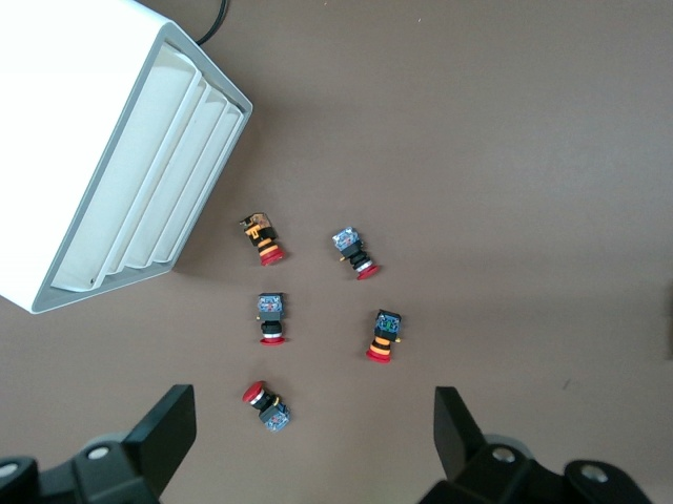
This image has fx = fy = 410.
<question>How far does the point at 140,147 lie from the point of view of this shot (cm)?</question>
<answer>38.6 centimeters</answer>
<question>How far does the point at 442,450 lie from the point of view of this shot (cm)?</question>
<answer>13.8 centimeters</answer>
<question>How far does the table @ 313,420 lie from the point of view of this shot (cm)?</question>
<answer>65.9 centimeters</answer>
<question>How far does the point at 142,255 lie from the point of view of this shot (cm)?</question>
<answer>53.3 centimeters</answer>
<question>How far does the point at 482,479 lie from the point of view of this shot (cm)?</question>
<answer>9.5 centimeters</answer>
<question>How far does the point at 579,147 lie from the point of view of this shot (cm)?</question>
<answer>60.1 centimeters</answer>
